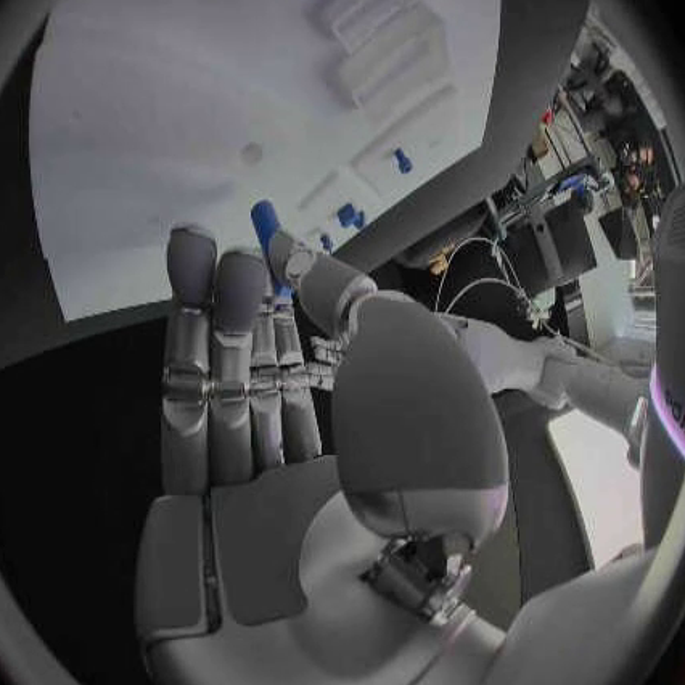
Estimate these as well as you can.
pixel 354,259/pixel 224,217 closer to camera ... pixel 224,217
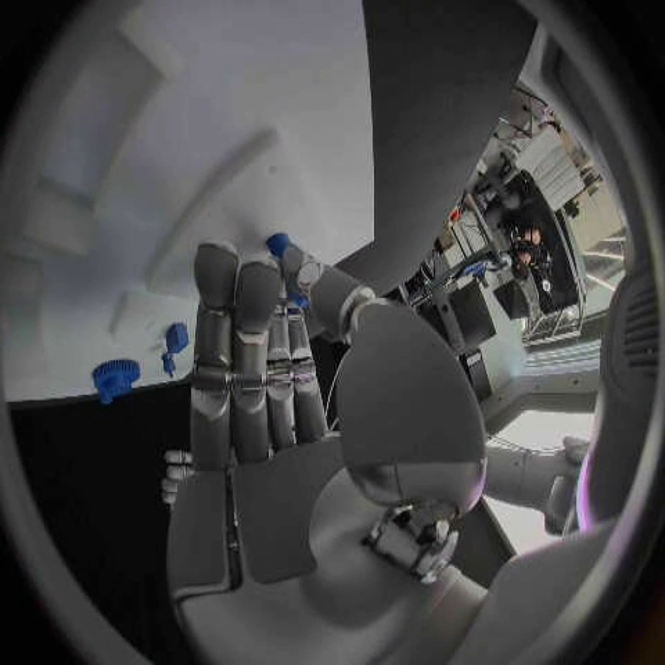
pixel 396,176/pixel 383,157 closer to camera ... pixel 383,157
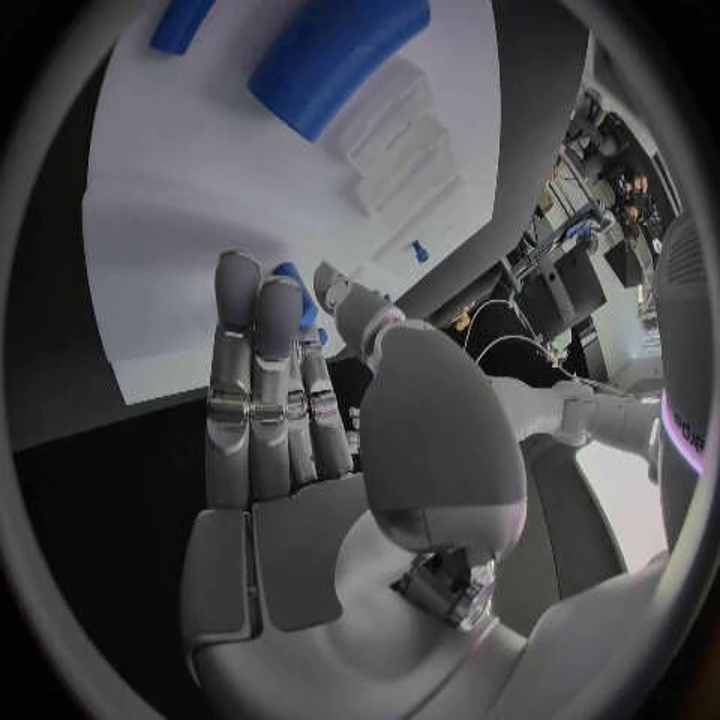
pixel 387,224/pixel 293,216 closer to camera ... pixel 293,216
